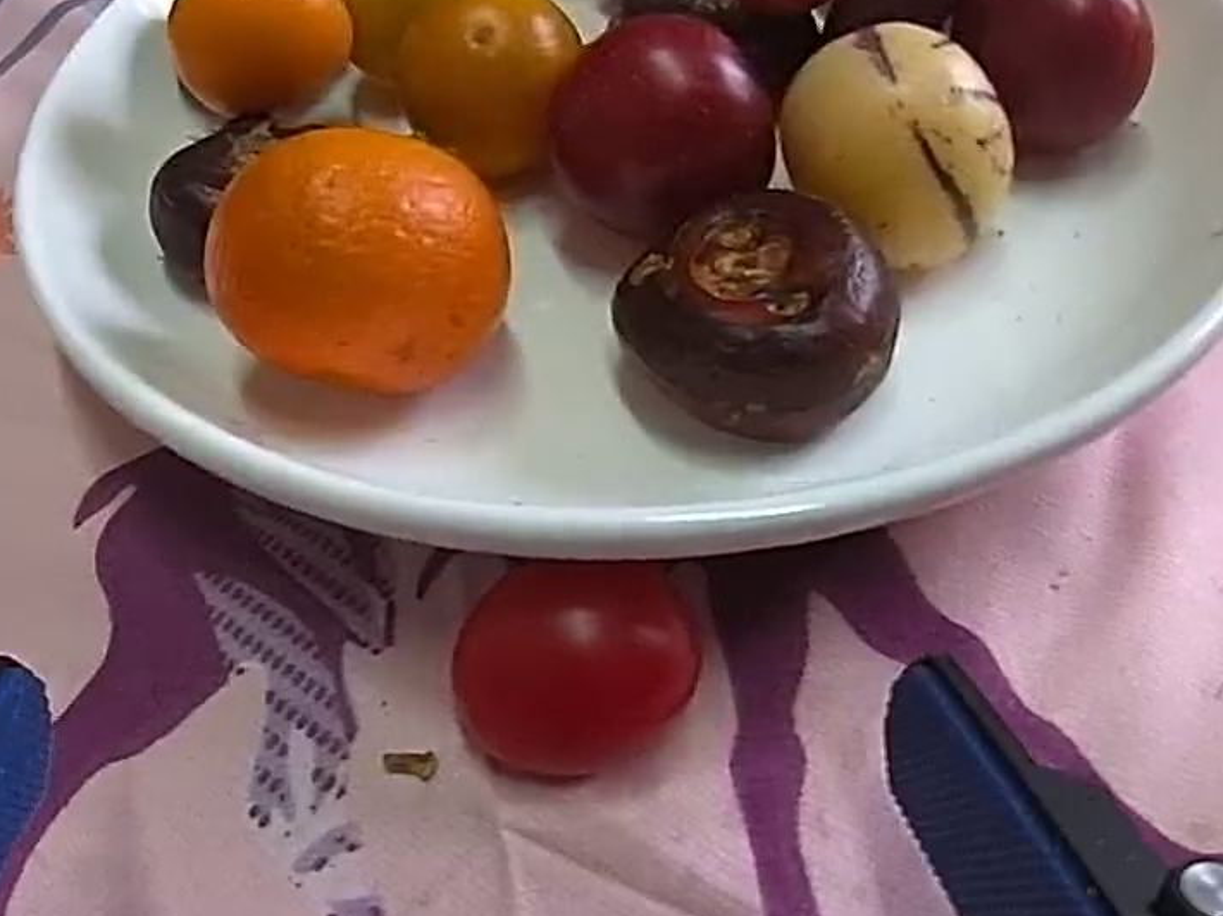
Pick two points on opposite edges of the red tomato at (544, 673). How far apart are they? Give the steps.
True span ≈ 3.1 cm
Edge pixels: (452, 673), (701, 673)
Span in the image = 701 − 452 = 249 px
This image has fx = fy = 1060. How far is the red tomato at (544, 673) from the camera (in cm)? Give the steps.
Distance = focal length × true span / span in the image = 1060 × 3.1 / 249 = 13.2 cm
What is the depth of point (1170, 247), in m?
0.153
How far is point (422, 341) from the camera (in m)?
0.151
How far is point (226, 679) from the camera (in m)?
0.151
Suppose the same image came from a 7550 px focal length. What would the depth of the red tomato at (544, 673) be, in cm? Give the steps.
Distance = focal length × true span / span in the image = 7550 × 3.1 / 249 = 94.0 cm
